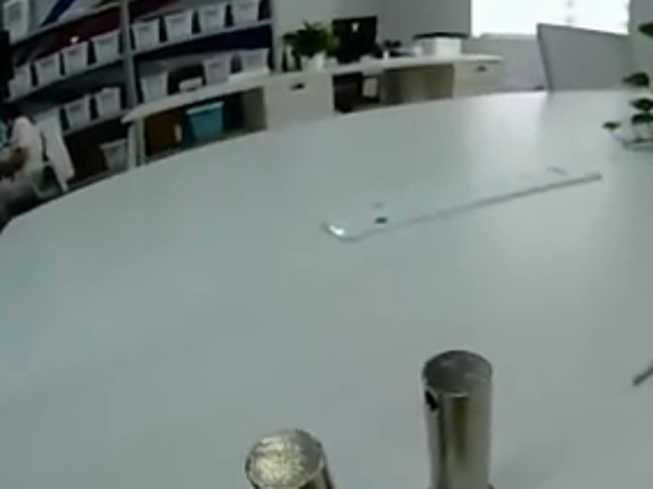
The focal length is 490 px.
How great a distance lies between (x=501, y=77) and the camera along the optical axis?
122.58 inches

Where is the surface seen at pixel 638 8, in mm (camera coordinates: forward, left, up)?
(2270, -1687, 1544)

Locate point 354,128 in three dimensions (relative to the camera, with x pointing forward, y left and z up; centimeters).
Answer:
(82.0, -3.9, 19.8)

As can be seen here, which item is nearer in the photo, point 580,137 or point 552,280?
point 552,280

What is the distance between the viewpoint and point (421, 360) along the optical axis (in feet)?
0.76

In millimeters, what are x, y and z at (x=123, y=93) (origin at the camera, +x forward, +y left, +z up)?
(4654, 2193, 1613)

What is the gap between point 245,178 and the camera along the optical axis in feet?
2.00

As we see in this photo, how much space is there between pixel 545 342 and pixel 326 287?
5.69 inches

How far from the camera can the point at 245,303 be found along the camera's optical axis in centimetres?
31.6

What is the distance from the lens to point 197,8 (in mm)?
4632

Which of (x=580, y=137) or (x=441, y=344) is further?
(x=580, y=137)

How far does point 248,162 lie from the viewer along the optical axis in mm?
700

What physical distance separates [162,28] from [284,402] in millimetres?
5289

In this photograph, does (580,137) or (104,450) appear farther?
(580,137)

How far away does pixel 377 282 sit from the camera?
0.31 meters

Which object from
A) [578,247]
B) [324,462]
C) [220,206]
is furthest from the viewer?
[220,206]

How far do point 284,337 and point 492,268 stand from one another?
0.460ft

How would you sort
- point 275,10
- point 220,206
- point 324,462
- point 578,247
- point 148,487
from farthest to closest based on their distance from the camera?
point 275,10 > point 220,206 > point 578,247 > point 148,487 > point 324,462

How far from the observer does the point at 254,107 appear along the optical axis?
3087 mm

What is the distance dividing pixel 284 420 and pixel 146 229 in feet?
1.17

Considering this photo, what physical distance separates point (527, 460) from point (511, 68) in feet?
13.13

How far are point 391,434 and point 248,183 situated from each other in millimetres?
443

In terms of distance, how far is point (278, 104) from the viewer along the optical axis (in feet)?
9.05
